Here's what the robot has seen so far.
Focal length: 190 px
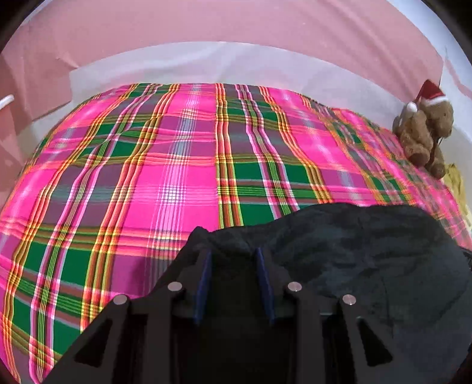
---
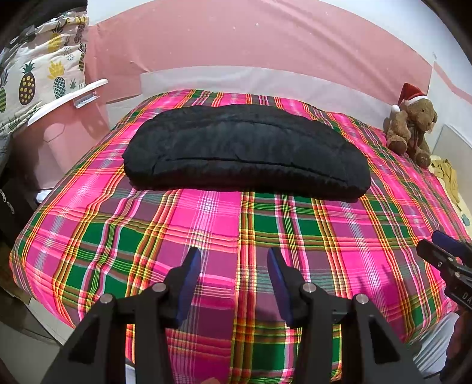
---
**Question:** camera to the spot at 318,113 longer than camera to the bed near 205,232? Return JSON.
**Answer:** {"value": true}

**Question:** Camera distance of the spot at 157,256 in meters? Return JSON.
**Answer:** {"value_m": 0.208}

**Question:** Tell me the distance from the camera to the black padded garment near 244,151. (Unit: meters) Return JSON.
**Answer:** {"value_m": 0.284}

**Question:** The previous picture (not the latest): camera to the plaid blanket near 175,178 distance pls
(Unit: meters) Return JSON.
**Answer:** {"value_m": 0.225}

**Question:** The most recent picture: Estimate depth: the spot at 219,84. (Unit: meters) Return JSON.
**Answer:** {"value_m": 0.817}

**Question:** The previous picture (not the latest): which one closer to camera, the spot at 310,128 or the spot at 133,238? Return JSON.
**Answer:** {"value": "spot at 133,238"}

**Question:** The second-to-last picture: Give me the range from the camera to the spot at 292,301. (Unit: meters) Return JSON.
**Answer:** {"value_m": 0.067}

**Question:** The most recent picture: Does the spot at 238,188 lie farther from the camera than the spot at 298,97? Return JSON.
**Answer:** {"value": false}

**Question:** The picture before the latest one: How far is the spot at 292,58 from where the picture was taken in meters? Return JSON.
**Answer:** {"value_m": 0.469}

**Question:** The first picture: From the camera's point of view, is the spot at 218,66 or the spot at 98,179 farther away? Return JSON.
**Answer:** {"value": "spot at 218,66"}

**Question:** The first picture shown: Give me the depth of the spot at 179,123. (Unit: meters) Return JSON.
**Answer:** {"value_m": 0.315}

